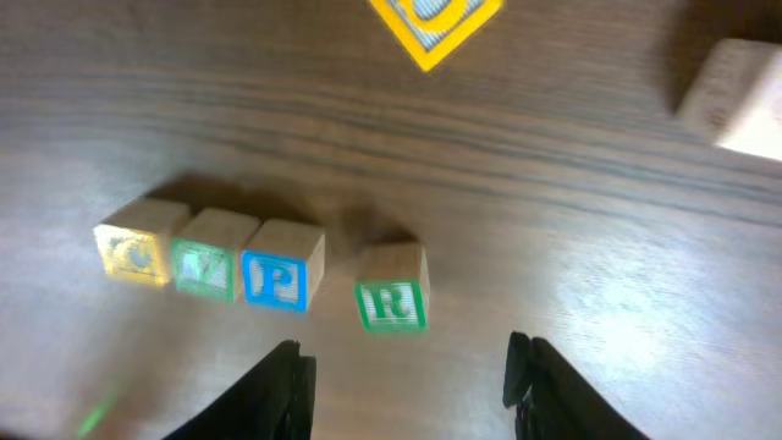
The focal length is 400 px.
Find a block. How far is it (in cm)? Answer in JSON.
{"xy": [135, 234], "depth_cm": 17.8}
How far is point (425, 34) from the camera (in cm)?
12.0
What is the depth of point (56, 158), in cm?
19.9
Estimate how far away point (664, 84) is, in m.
0.15
